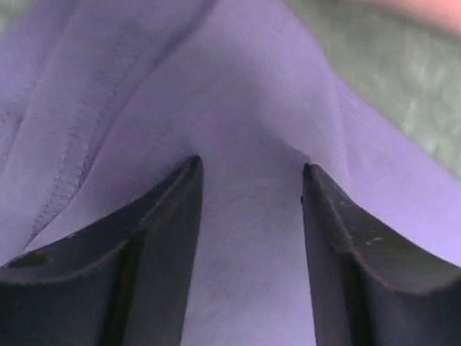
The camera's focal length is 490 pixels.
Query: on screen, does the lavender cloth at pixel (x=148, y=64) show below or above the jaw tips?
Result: The lavender cloth at pixel (x=148, y=64) appears above the jaw tips in the shot.
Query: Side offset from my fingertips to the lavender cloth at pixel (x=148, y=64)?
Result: The side-to-side move that centers the gripper on the lavender cloth at pixel (x=148, y=64) is 2.8 cm to the left.
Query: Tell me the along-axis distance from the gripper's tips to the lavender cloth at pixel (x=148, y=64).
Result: The along-axis distance from the fingertips to the lavender cloth at pixel (x=148, y=64) works out to 1.6 cm.
